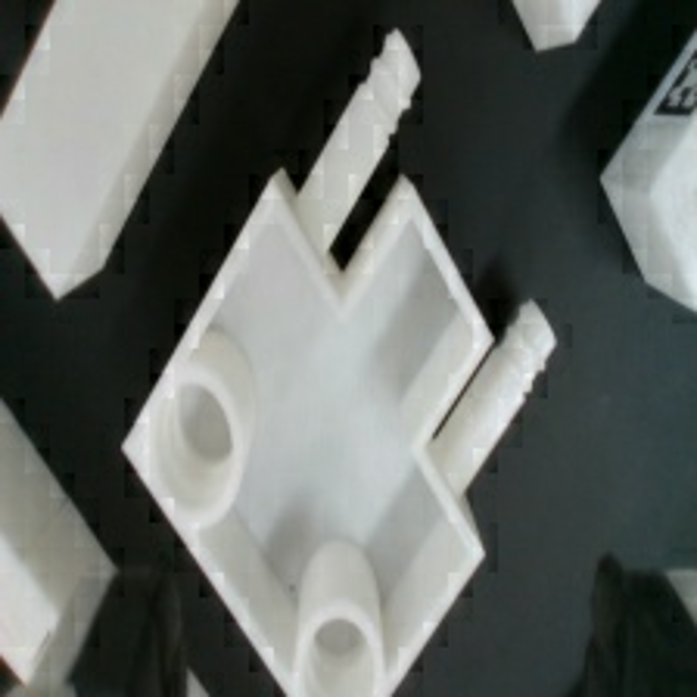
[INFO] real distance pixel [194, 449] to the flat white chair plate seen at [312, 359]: 5.0 cm
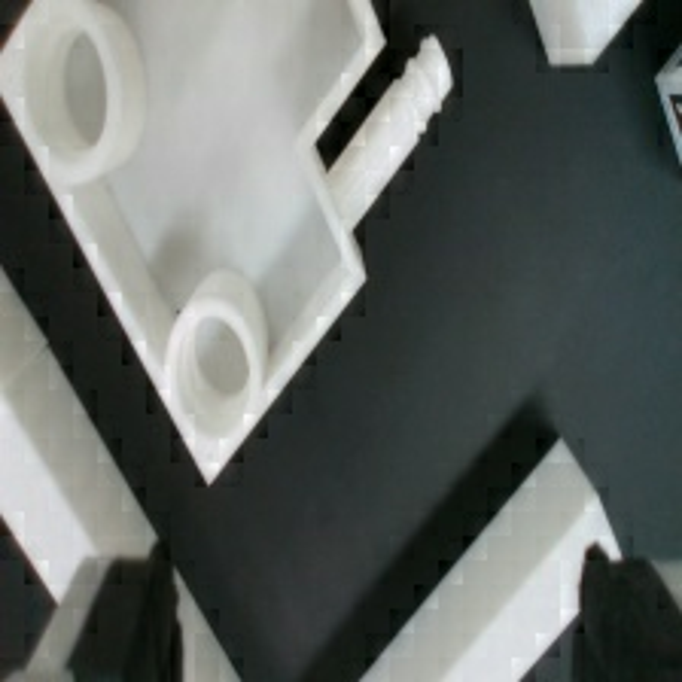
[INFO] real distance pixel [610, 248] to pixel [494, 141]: 5.5 cm
